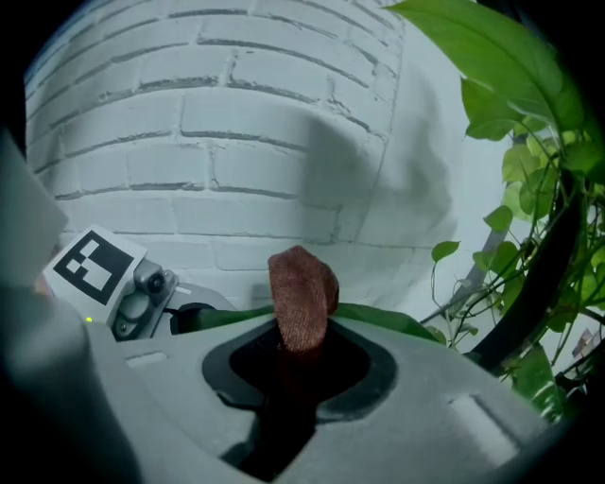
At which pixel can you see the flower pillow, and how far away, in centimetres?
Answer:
I'd need a view that shows the flower pillow, and this one doesn't.
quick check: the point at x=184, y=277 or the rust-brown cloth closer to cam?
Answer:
Should be the rust-brown cloth.
